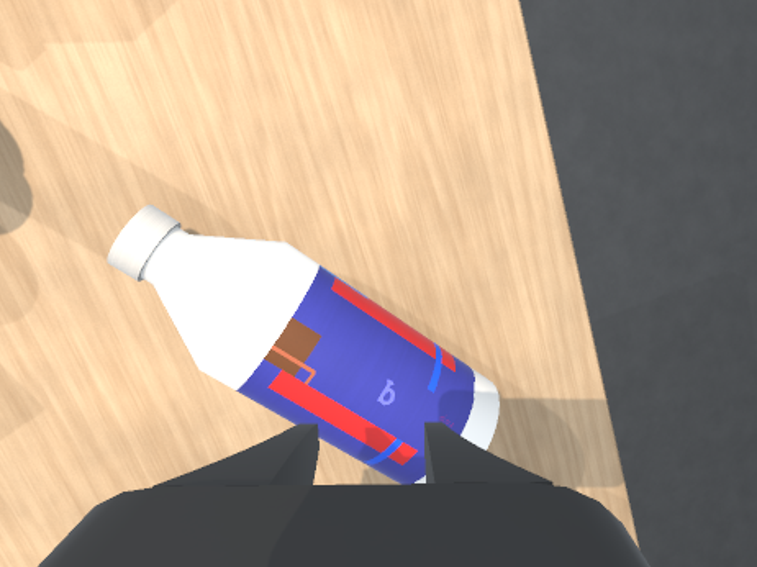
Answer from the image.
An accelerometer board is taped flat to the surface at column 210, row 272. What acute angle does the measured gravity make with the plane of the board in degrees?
54 degrees
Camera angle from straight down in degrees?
12 degrees
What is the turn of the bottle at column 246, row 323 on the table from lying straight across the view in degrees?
35 degrees
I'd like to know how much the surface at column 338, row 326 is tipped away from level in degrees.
34 degrees
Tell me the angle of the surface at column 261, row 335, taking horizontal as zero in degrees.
0 degrees
